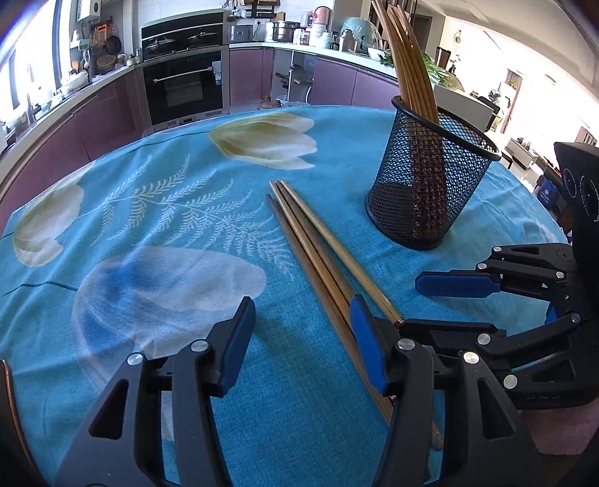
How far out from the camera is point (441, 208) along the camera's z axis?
0.471 ft

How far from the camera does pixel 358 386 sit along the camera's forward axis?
102mm

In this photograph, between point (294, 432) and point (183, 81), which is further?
point (183, 81)

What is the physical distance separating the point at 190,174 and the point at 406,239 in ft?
0.65

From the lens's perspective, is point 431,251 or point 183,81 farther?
point 183,81

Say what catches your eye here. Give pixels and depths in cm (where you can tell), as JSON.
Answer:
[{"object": "blue floral cloth", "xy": [150, 225], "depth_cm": 15.4}, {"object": "black mesh holder", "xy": [434, 180]}]

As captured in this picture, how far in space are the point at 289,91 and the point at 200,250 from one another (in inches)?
69.97

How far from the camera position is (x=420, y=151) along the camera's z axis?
12.3 centimetres

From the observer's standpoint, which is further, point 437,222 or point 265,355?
point 437,222

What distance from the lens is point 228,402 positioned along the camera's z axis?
9.1cm

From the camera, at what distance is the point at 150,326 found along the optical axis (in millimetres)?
108

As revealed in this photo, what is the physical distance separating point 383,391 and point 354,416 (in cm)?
4.9

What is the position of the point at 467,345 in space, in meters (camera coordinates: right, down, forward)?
(0.079, 0.049, 0.081)

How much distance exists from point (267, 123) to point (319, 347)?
0.823 feet

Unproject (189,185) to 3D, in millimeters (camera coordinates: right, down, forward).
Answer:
(-101, -51, 186)

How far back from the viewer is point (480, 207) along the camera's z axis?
0.22 meters

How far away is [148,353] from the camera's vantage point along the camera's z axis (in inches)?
3.85

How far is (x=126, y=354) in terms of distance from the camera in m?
0.09
